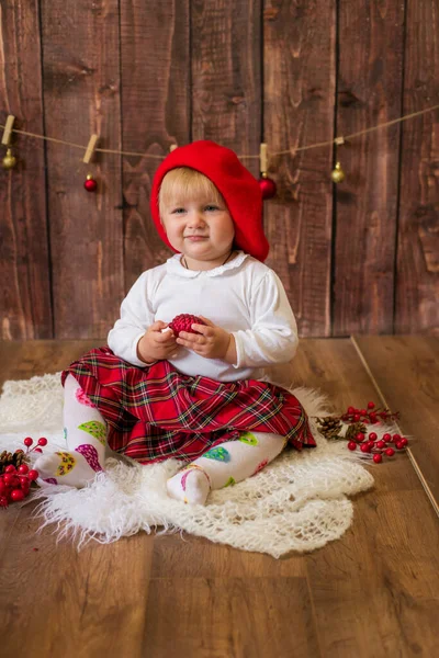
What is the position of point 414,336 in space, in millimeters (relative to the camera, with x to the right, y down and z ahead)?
(523, 19, 2225)

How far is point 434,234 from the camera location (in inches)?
84.8

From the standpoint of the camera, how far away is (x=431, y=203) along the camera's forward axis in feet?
7.02

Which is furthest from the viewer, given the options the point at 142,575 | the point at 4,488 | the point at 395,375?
the point at 395,375

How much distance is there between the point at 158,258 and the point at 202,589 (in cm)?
122

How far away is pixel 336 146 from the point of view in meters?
2.10

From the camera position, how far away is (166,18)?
6.64 feet

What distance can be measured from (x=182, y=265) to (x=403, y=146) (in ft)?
2.88

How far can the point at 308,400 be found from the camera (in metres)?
1.72

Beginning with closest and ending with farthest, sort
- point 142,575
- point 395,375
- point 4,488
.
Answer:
point 142,575 → point 4,488 → point 395,375

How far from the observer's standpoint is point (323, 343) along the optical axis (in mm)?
2174

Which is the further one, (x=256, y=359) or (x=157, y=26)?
(x=157, y=26)

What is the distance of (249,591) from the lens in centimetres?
105

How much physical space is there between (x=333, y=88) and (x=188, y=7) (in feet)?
1.33

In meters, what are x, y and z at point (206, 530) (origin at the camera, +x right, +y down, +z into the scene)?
(-0.02, 0.29, 1.18)

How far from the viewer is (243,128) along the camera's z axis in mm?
2086

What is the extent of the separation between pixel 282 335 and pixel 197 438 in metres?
0.23

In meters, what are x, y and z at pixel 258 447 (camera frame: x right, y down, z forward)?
(0.06, 0.20, 1.37)

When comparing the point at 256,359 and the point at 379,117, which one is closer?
the point at 256,359

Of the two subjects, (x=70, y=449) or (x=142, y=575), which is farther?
(x=70, y=449)

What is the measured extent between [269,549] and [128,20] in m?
1.41

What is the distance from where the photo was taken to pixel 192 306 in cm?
146

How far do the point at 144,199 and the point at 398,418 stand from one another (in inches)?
35.0
